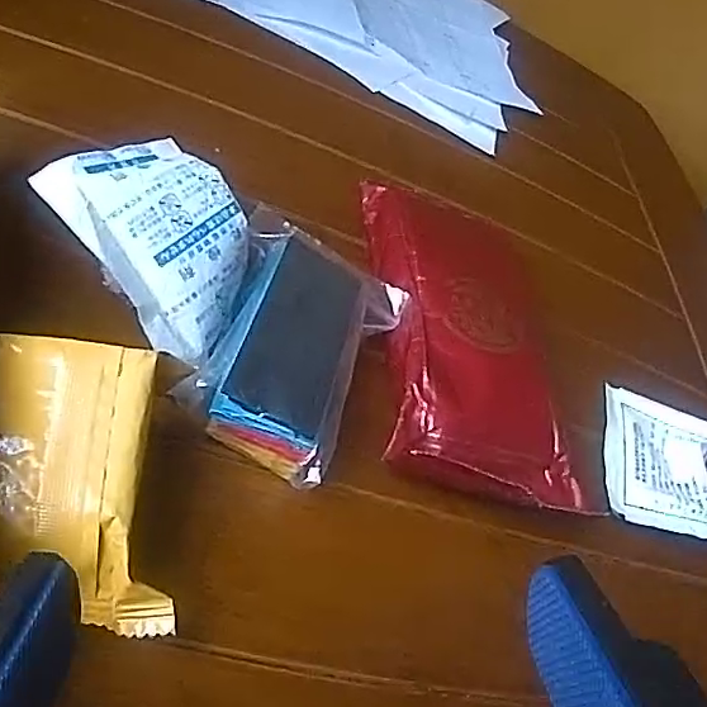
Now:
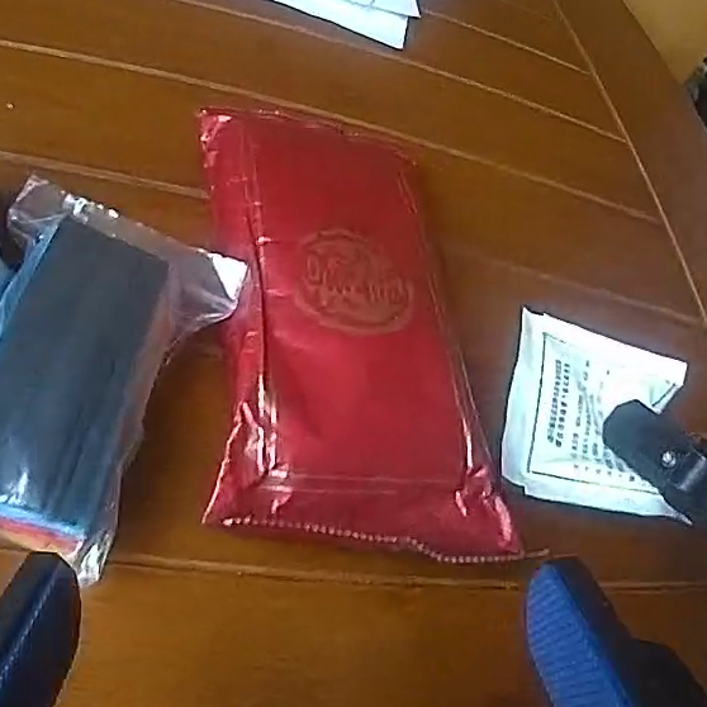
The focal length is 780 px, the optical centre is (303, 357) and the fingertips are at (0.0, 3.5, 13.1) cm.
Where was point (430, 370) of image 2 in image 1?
[532, 384]
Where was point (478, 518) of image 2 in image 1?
[560, 489]
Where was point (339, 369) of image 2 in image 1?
[474, 372]
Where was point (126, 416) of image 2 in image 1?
[339, 378]
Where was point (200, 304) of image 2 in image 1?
[376, 317]
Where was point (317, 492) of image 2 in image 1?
[460, 451]
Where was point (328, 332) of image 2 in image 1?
[467, 346]
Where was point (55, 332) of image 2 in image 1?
[296, 311]
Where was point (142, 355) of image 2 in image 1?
[349, 339]
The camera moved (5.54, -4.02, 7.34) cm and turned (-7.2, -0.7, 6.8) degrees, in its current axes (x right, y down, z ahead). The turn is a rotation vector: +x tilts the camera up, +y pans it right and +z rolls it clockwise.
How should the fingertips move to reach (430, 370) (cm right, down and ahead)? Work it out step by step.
In image 1: (532, 384)
Lens distortion: small
With the camera's turn undone = (532, 384) rotated by (7.2, 0.7, -6.8) degrees = (539, 258)
Parallax in y = 258 − 370 = -112 px
Pixels from centre = 258 − 357 = -99 px
Depth = (focal length × move down − pixels from centre × move ahead) ÷ parallax = (780 × (-4.02) − (-99) × 7.34) ÷ (-112) = (-3135.6 − (-726.66)) ÷ (-112) = -2408.94 ÷ (-112) = 21.5 cm
Right of the camera = (x − centre x) × depth ÷ focal length = (430 − 303) × 21.5 ÷ 780 = 3.5 cm
Down from the camera = (y − centre y) × depth ÷ focal length = (370 − 357) × 21.5 ÷ 780 = 0.4 cm
From the fingertips = (right, down, depth) − fingertips = (3.5, 0.4, 21.5) − (0.0, 3.5, 13.1) = (3.5, -3.1, 8.4) cm
Between the fingers? no
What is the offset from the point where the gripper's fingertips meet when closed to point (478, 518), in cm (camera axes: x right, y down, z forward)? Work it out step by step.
In image 1: (560, 489)
Lens distortion: small
With the camera's turn undone = (560, 489) rotated by (7.2, 0.7, -6.8) degrees = (576, 359)
Parallax in y = 359 − 518 = -159 px
Pixels from centre = 359 − 357 = 2 px
Depth = (focal length × move down − pixels from centre × move ahead) ÷ parallax = (780 × (-4.02) − 2 × 7.34) ÷ (-159) = (-3135.6 − 14.68) ÷ (-159) = -3150.28 ÷ (-159) = 19.8 cm
Right of the camera ≈ 4.6 cm
Down from the camera ≈ 4.2 cm
From the fingertips = (right, down, depth) − fingertips = (4.6, 4.2, 19.8) − (0.0, 3.5, 13.1) = (4.6, 0.7, 6.7) cm
Between the fingers? no
